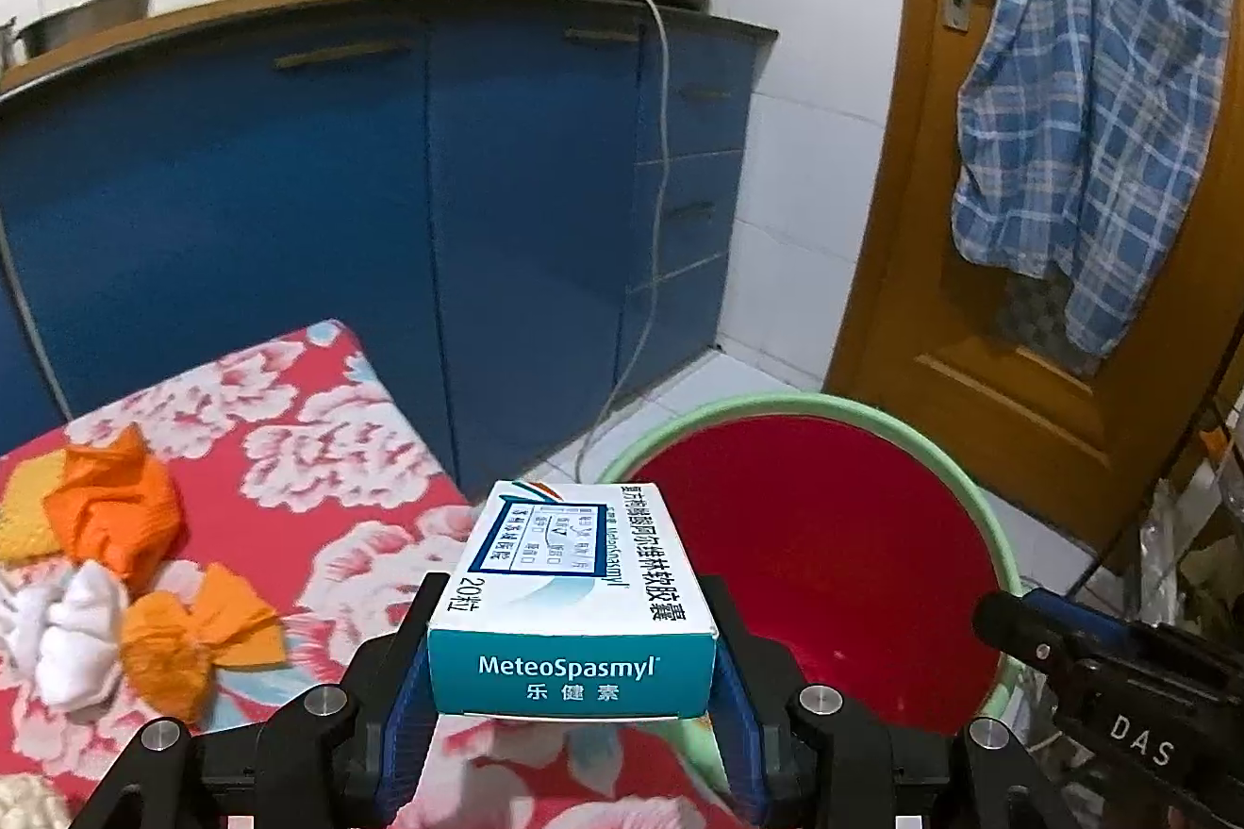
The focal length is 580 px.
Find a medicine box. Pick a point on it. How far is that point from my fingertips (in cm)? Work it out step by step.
Where the fingertips would meet: at (578, 589), depth ≈ 13.1 cm
Medicine box: at (569, 603), depth ≈ 9.9 cm
Forward = object depth - fingertip depth = 9.9 - 13.1 = -3.2 cm
Right of the fingertips ≈ -0.2 cm
Down from the fingertips ≈ -0.6 cm
Straight-line distance = sqrt(forward^2 + right^2 + down^2) = sqrt((-3.2)^2 + (-0.2)^2 + (-0.6)^2) = 3.3 cm
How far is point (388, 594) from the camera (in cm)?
21.8
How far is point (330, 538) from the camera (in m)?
0.239
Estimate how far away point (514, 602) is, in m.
0.098
